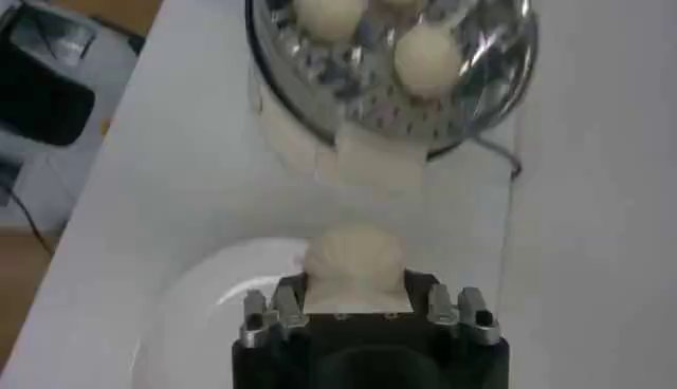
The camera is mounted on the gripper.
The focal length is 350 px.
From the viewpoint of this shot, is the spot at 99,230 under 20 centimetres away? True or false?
false

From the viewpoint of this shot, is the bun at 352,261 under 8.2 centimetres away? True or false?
false

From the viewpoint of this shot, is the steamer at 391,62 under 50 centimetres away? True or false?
true

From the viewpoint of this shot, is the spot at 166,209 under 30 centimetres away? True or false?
false

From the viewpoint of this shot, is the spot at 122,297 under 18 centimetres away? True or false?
false

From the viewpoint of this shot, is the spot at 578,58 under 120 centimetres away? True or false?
true

